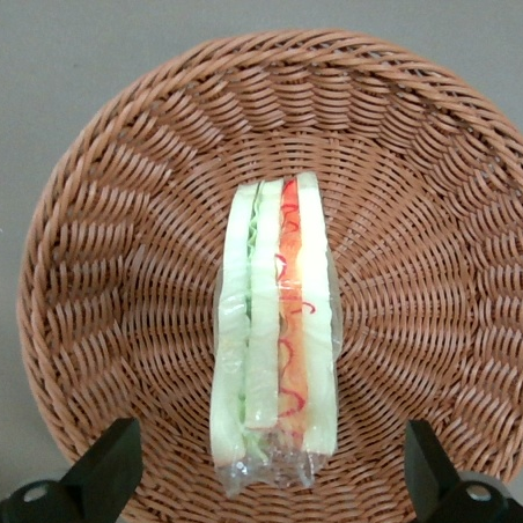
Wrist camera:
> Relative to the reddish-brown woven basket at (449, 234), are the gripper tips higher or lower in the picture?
lower
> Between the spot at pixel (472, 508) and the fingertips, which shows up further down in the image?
the spot at pixel (472, 508)
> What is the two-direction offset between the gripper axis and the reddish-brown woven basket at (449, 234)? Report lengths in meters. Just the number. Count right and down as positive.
(+0.098, -0.063)
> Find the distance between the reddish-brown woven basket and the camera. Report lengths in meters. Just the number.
0.274
